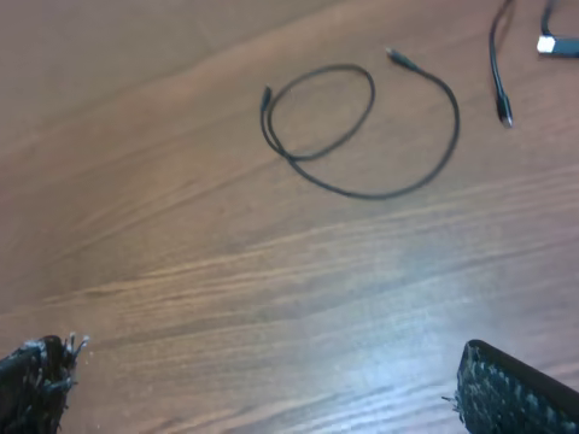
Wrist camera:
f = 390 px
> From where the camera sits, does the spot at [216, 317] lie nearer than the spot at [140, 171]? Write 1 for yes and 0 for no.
1
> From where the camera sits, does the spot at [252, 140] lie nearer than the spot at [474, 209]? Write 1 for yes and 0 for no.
0
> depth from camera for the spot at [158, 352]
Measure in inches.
16.4
